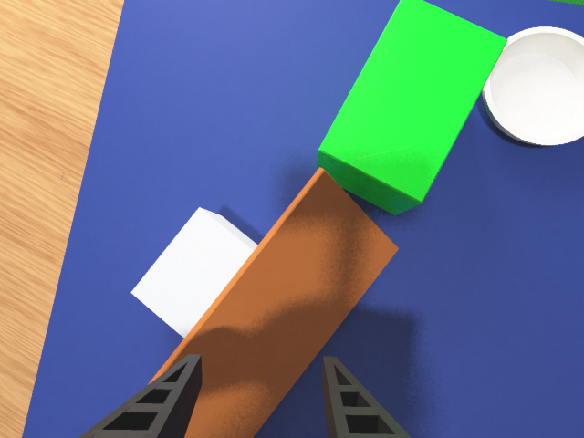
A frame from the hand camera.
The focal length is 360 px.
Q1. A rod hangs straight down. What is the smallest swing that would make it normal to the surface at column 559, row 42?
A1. 70 degrees.

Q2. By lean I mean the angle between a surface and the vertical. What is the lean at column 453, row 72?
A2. 90 degrees.

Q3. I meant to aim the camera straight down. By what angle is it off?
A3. 6 degrees.

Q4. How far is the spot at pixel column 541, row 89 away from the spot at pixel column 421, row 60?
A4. 4 inches.

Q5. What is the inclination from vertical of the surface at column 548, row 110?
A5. 90 degrees.

